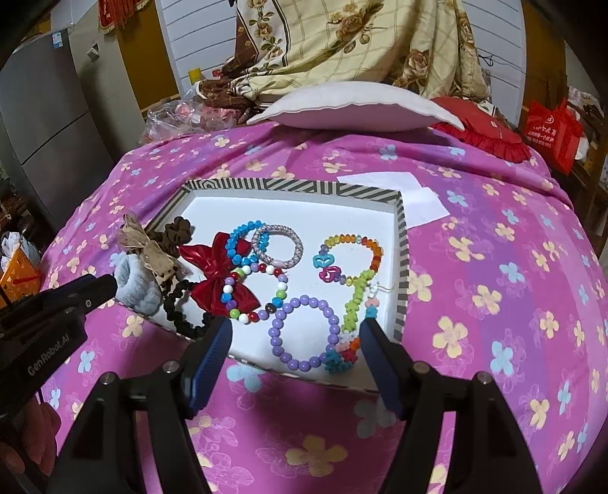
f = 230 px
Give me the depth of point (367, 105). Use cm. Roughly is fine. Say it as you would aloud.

thirty-four centimetres

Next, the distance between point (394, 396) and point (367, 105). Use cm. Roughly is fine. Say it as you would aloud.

forty-four centimetres

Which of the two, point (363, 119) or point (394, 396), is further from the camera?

point (363, 119)

